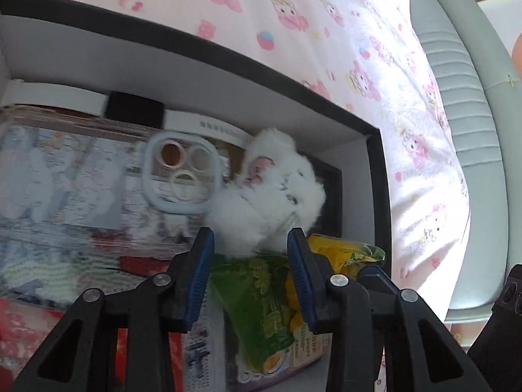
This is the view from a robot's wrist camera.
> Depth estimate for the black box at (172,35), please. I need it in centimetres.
About 10 cm.
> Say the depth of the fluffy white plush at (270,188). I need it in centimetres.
About 14 cm.
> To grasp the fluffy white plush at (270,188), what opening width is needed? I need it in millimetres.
About 55 mm.
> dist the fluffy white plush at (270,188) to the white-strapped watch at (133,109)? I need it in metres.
About 0.10 m.
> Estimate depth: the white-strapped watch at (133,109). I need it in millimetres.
About 138 mm.
